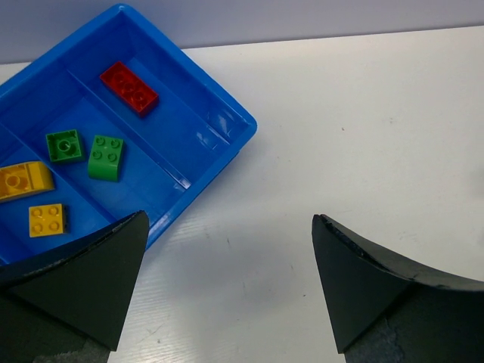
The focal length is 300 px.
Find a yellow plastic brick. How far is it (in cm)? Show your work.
Location: (48, 221)
Edges: (45, 205), (48, 235)
Span in the image = sqrt((48 - 45)^2 + (235 - 205)^2) = 30 px
Real span: about 3.2 cm
Distance = focal length * real span / span in the image = 300 * 3.2 / 30 = 32.0 cm
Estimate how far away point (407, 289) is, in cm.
6.5
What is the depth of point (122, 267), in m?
0.119
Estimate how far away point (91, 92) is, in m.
0.306
